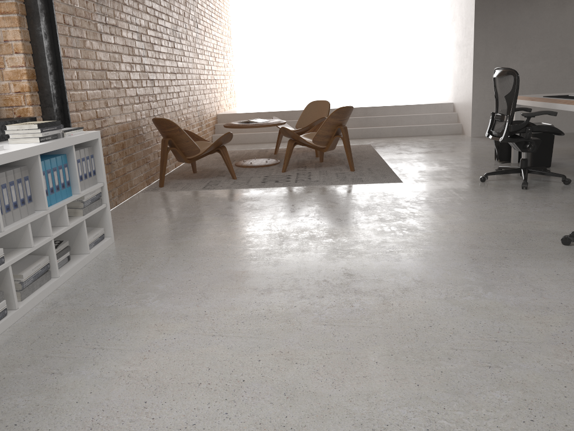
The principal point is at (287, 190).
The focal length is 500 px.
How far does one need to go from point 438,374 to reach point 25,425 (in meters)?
1.43

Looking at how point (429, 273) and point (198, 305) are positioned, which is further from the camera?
point (429, 273)

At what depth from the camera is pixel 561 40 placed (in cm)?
782

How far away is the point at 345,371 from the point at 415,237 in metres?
1.66

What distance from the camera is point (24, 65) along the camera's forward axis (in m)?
3.26

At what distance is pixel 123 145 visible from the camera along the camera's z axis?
485 cm

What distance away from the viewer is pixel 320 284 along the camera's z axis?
265 centimetres

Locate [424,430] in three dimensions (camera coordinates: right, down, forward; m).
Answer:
(0.42, 0.74, 1.52)

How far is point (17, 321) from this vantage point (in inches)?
94.4

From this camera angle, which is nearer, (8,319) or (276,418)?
(276,418)

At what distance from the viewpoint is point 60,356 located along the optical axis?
2.06 m

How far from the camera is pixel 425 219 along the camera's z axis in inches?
147

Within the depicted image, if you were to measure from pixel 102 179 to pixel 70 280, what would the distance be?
82cm

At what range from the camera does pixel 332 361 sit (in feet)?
6.29

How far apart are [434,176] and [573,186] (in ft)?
4.23

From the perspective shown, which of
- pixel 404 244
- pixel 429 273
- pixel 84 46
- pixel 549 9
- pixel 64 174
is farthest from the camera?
pixel 549 9

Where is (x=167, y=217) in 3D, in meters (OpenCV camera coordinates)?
(-1.00, 0.23, 4.16)

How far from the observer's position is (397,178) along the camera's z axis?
5250 mm

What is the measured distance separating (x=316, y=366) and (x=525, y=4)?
25.4 feet

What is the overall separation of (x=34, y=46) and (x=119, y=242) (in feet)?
4.72

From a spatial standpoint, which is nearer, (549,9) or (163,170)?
(163,170)

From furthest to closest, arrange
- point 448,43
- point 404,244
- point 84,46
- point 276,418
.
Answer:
point 448,43, point 84,46, point 404,244, point 276,418

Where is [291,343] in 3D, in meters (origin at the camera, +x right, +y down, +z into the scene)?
(0.02, 0.64, 2.07)
